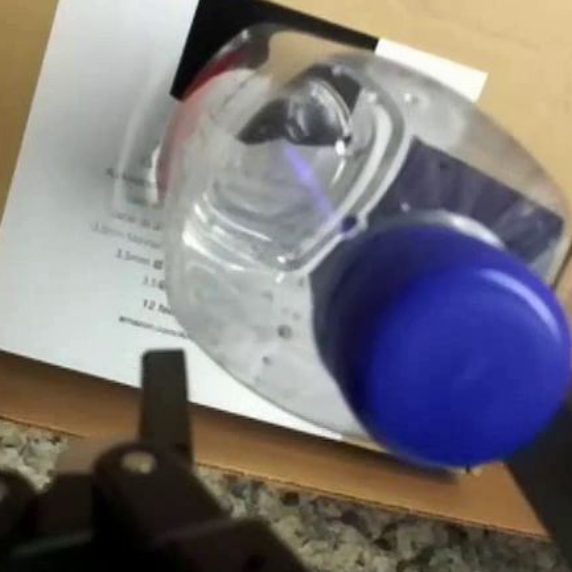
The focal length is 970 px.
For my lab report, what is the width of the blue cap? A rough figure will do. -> about 3 centimetres
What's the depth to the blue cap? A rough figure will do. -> about 12 centimetres
